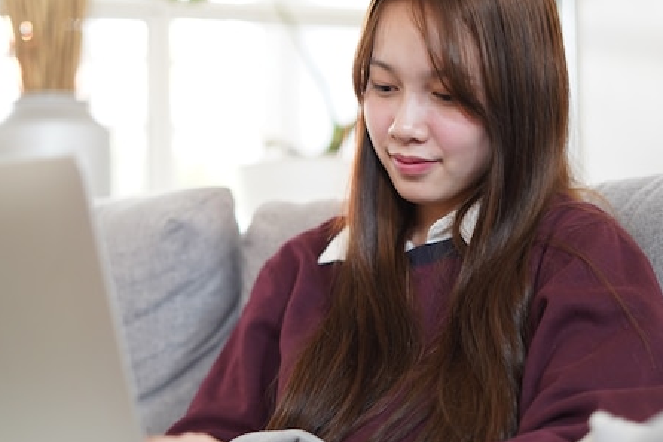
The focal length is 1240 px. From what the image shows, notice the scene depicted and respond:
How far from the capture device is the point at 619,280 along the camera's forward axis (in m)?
1.20

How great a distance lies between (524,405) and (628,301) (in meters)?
0.14

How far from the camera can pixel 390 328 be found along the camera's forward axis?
1346 millimetres

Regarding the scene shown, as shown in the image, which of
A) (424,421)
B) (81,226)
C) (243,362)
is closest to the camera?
(81,226)

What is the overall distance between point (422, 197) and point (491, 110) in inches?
4.9

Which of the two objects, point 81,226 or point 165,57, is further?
point 165,57

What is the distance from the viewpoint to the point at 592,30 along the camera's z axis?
3577 millimetres

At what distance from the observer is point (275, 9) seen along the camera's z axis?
13.5 ft

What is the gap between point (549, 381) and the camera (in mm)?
1140

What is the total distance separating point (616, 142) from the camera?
3450 mm

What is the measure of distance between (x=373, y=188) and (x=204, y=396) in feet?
1.07

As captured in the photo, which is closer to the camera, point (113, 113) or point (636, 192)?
point (636, 192)

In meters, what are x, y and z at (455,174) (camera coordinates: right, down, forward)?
(0.14, -0.05, 1.38)

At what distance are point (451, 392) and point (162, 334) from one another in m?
0.68

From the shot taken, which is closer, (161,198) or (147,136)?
(161,198)

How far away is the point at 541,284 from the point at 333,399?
25cm

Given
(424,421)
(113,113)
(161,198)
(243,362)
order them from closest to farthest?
1. (424,421)
2. (243,362)
3. (161,198)
4. (113,113)

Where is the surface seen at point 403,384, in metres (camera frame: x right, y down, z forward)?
(0.07, 0.17, 1.27)

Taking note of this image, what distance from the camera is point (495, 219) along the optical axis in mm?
1345

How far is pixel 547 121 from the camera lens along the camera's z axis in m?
1.37

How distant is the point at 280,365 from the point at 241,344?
0.05 metres

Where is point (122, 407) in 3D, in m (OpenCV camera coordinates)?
(-0.13, 0.12, 0.80)

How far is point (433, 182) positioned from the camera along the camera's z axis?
1.39 m
